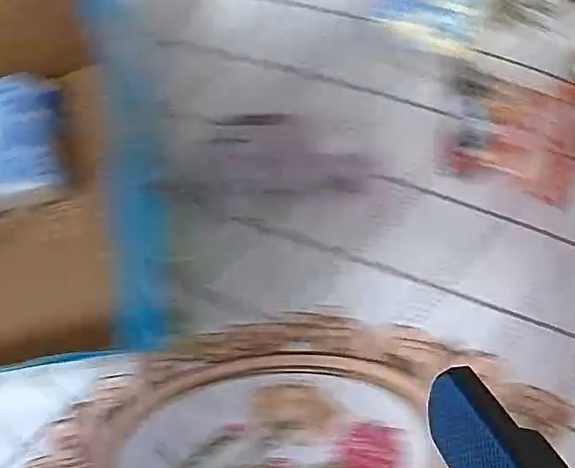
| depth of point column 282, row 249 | 33.5cm. |
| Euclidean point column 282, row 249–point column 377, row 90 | 12.1cm. |
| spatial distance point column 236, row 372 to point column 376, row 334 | 8.8cm. |
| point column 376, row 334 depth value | 31.6cm. |
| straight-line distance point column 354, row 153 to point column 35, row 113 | 21.8cm. |
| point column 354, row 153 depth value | 33.9cm. |
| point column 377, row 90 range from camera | 34.5cm. |
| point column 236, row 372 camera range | 32.4cm. |
